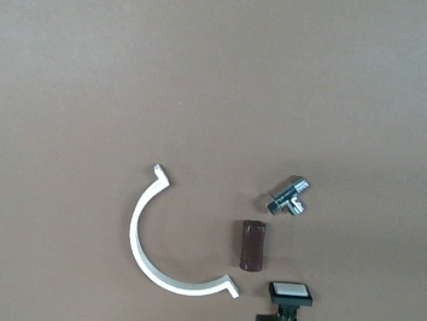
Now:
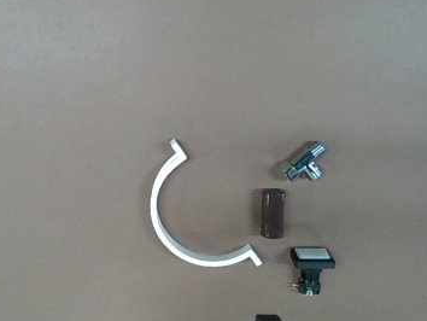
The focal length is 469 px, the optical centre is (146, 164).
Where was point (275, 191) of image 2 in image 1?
[256, 223]
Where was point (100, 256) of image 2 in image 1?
[78, 276]
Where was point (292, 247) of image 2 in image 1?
[271, 282]
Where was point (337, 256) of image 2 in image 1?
[315, 293]
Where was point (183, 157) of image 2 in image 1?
[166, 183]
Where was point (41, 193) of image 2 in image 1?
[23, 209]
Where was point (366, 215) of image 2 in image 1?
[347, 254]
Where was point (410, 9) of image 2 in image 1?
[402, 50]
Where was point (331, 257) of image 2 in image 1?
[309, 294]
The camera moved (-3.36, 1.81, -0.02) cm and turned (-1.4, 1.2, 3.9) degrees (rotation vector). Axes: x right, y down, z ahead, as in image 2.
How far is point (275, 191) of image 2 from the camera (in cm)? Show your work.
In image 1: (256, 223)
Lens distortion: small
Without the rotation = (256, 223) rotated by (1.4, -1.2, -3.9) degrees = (249, 204)
Disparity in x = 249 - 275 = -26 px
Pixels from centre = 249 - 146 = 103 px
Depth = (focal length × move right - pixels from centre × move ahead) / disparity = (469 × (-3.36) - 103 × (-0.02)) / (-26) = (-1575.84 - (-2.06)) / (-26) = -1573.78 / (-26) = 60.5 cm
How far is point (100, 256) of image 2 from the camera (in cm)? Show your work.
In image 1: (78, 276)
Lens distortion: small
Without the rotation = (78, 276) rotated by (1.4, -1.2, -3.9) degrees = (76, 269)
Disparity in x = 76 - 100 = -24 px
Pixels from centre = 76 - 146 = -70 px
Depth = (focal length × move right - pixels from centre × move ahead) / disparity = (469 × (-3.36) - (-70) × (-0.02)) / (-24) = (-1575.84 - 1.4) / (-24) = -1577.24 / (-24) = 65.7 cm
